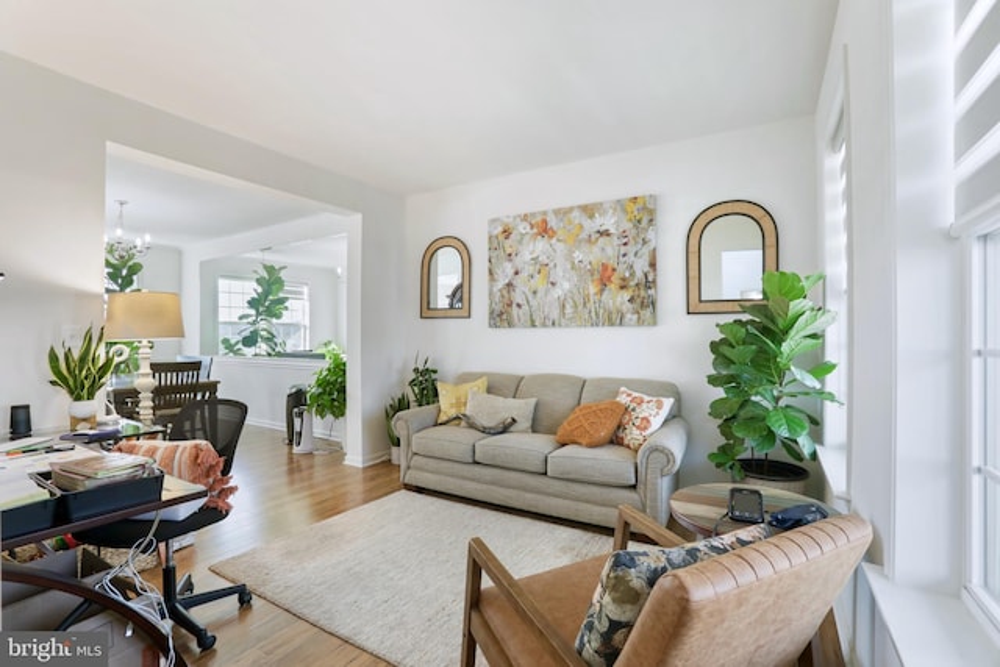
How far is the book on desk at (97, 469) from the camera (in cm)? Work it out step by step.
Edges: (50, 480), (151, 459)
Physical size ≈ 29.0 cm
Apparent size = √((151 - 50)² + (480 - 459)²) = 103 px
Focal length ≈ 460 px
Depth = focal length · physical size / apparent size = 460 · 29.0 / 103 = 129.5 cm
